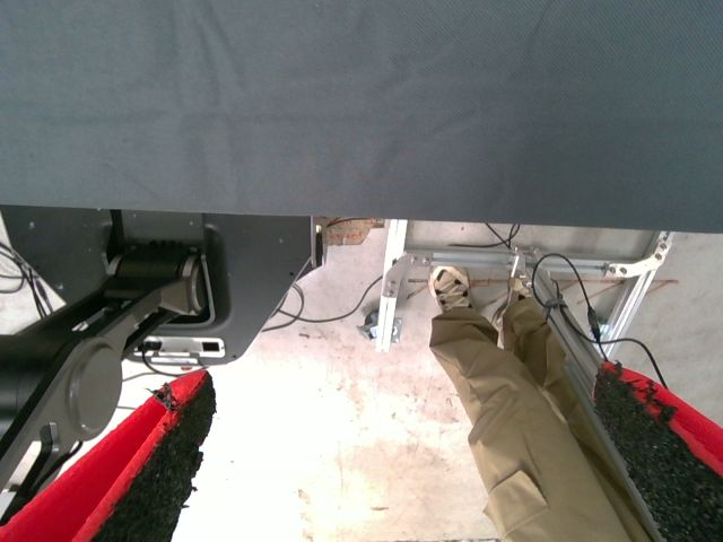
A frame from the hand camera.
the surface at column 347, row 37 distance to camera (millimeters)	205
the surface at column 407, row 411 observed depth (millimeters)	1731
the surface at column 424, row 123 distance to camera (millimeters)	227
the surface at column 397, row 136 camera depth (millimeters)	230
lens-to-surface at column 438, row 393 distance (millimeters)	1683
